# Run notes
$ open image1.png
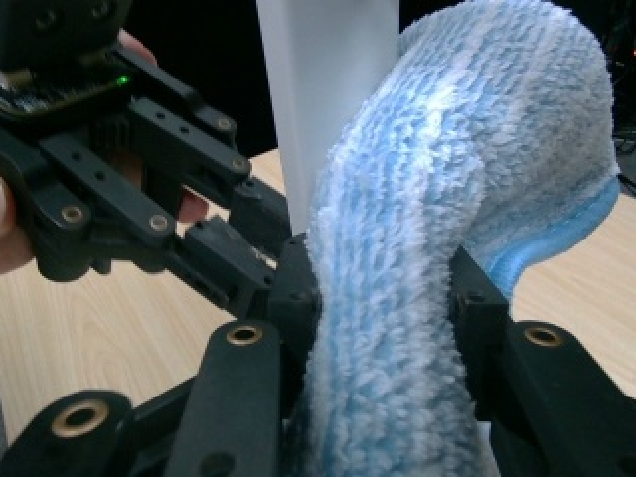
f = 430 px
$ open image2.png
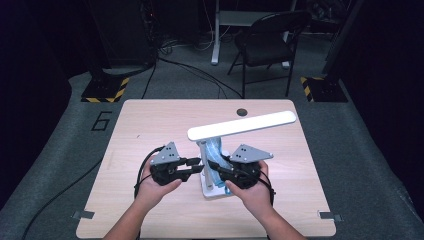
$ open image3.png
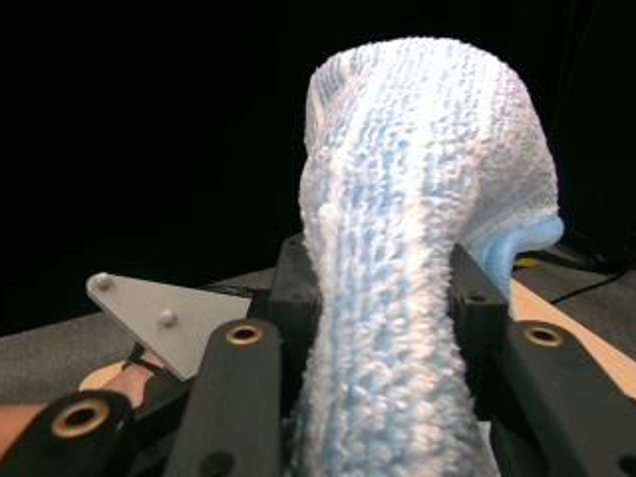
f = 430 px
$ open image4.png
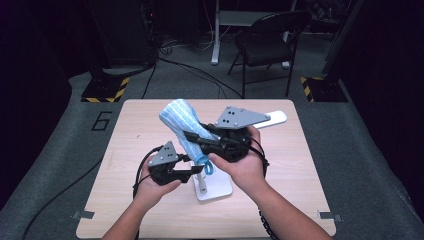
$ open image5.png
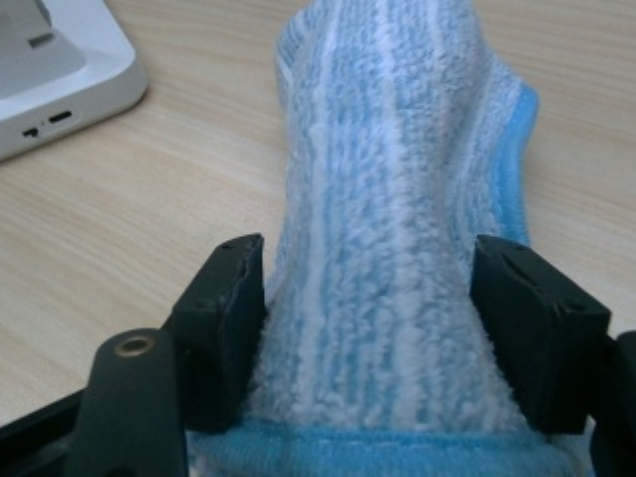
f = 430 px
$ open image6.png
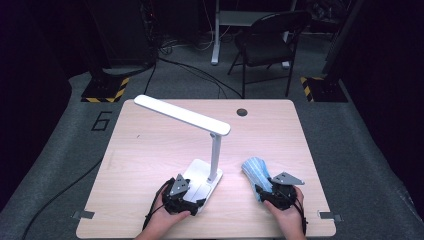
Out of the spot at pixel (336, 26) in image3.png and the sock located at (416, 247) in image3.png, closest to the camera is the sock located at (416, 247) in image3.png.
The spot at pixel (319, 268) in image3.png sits 3.3 in from the camera.
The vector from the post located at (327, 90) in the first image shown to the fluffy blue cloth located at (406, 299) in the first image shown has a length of 1.7 in.
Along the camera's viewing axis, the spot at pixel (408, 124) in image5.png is 3.6 in out.
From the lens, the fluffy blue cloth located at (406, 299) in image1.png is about 2.8 in away.
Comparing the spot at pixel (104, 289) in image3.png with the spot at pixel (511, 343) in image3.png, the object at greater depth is the spot at pixel (104, 289) in image3.png.
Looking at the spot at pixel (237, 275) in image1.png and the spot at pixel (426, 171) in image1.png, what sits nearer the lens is the spot at pixel (426, 171) in image1.png.
